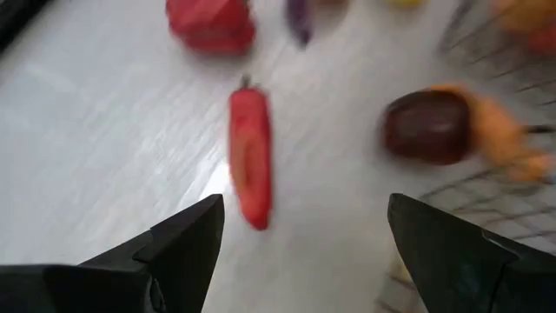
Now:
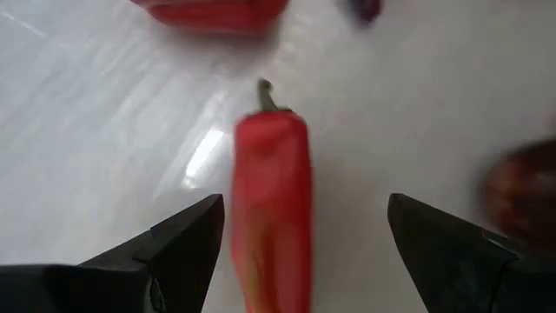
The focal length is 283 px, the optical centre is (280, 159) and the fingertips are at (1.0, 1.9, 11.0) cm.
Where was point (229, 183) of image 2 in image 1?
[226, 141]
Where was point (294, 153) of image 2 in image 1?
[260, 113]
